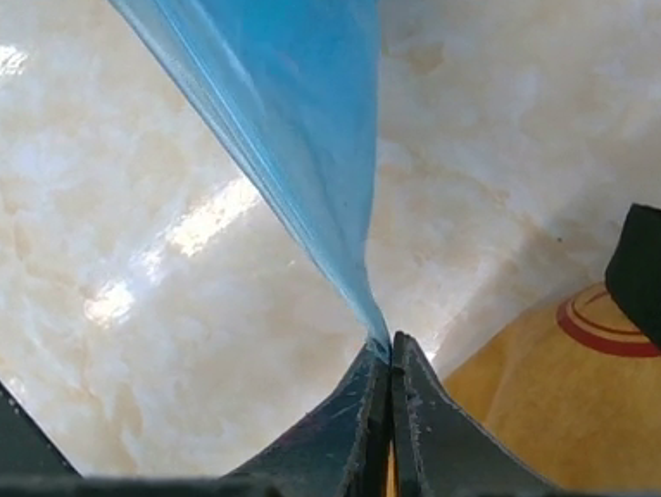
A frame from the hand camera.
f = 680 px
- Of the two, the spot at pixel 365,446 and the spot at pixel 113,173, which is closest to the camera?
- The nearer one is the spot at pixel 365,446.
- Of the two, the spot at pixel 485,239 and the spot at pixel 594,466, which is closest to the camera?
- The nearer one is the spot at pixel 594,466.
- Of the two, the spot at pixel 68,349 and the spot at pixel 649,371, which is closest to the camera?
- The nearer one is the spot at pixel 649,371.
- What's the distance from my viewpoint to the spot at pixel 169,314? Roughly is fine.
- Maybe 0.36 metres.
